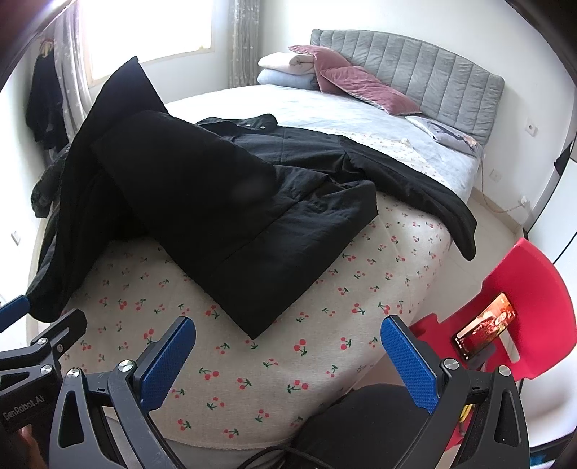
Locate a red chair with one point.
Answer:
(522,314)

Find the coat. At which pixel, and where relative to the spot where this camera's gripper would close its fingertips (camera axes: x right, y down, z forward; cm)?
(230,201), offset (-7.1, -9.9, 13.0)

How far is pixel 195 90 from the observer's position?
1.802 m

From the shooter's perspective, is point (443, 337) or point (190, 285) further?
point (443, 337)

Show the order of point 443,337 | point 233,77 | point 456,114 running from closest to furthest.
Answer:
point 443,337 < point 456,114 < point 233,77

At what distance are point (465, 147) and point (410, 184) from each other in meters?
0.860

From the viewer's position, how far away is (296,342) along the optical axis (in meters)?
0.203

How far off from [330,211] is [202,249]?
0.162 meters

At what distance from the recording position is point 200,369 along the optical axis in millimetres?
172

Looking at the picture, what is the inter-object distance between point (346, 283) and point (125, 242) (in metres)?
0.312

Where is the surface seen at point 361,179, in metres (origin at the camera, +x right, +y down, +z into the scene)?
(0.133, -0.135, 0.380)

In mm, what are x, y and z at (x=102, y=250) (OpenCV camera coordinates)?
(-274, -5, 245)

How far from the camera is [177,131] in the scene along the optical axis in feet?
0.628

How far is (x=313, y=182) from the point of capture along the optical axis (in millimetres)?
302

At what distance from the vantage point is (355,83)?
1.163 m

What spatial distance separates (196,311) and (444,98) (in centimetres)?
184.0

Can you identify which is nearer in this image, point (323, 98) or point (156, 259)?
point (156, 259)

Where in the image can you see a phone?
(483, 331)

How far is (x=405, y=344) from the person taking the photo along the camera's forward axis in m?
0.082

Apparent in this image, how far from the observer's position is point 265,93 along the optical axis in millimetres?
1158
